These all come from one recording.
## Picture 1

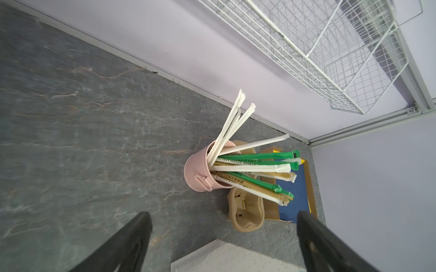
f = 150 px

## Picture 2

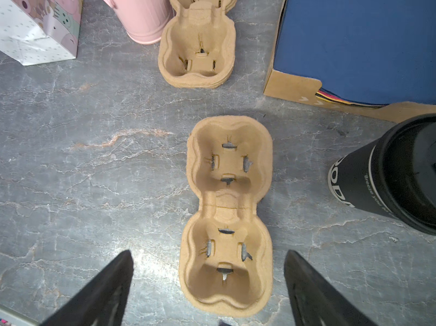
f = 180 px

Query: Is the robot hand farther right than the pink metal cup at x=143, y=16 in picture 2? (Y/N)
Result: Y.
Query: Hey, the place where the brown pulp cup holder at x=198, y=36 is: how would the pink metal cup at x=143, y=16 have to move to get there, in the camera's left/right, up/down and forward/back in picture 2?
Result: 8.2 cm right, then 3.0 cm down, then 0.2 cm back.
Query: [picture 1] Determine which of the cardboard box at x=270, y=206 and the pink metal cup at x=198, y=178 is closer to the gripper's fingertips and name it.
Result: The pink metal cup.
